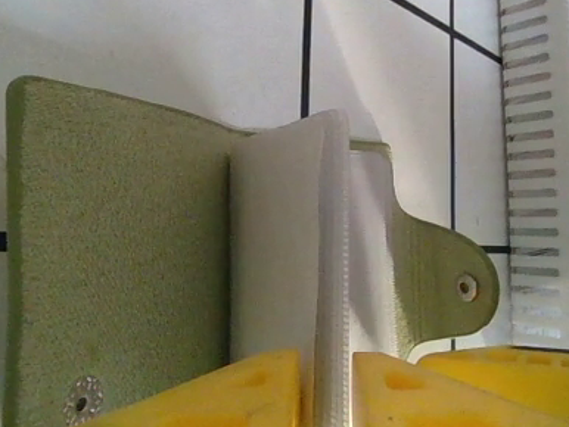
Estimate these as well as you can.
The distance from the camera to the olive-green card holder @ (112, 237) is 5.1 inches.
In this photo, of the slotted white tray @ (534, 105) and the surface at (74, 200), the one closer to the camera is the surface at (74, 200).
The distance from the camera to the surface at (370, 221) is 7.6 inches.
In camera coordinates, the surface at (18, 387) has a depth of 4.5 inches.
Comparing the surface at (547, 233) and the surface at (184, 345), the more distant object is the surface at (547, 233).
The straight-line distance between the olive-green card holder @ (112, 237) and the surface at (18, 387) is 1.3 inches.
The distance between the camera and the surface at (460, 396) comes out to 2.9 inches.
